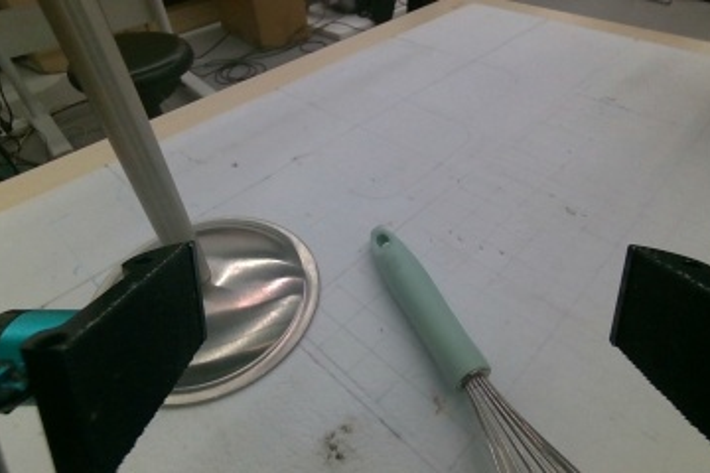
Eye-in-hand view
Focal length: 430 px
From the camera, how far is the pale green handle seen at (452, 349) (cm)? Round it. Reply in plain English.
In camera coordinates, the pale green handle seen at (452, 349) has a depth of 21 centimetres.
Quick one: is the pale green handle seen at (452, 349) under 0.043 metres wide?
yes
